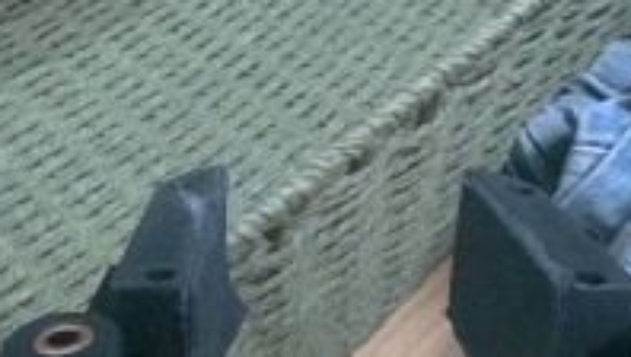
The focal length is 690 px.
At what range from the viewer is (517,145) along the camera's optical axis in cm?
25.6

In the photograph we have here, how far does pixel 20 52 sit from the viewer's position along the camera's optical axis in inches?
13.83

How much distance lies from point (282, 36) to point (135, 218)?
13.3 cm

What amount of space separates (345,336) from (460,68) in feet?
0.323

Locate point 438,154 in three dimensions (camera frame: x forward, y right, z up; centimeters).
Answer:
(19.5, 3.4, 0.6)

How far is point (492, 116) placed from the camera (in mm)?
216

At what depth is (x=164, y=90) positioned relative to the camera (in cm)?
33.4

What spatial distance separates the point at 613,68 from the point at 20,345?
0.817 feet

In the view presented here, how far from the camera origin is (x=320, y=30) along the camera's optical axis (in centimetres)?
36.7

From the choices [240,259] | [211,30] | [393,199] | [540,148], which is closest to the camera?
[240,259]

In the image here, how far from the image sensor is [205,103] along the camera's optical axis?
32.8cm

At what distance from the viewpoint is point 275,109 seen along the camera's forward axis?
32.8cm

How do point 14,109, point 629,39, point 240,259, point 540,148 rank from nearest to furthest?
point 240,259 < point 540,148 < point 629,39 < point 14,109

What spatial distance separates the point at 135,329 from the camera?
7.7 cm

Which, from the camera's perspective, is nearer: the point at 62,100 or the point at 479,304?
the point at 479,304

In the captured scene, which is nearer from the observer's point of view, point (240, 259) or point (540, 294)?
point (540, 294)

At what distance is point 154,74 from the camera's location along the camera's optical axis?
0.341m

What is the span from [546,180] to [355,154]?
11.8 cm

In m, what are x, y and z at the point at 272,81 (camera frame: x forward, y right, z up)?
(0.340, -0.022, 0.047)

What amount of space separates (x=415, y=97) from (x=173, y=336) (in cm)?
10.1

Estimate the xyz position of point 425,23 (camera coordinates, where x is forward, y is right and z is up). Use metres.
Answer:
(0.371, 0.057, 0.081)

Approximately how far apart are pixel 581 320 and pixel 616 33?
0.223 meters
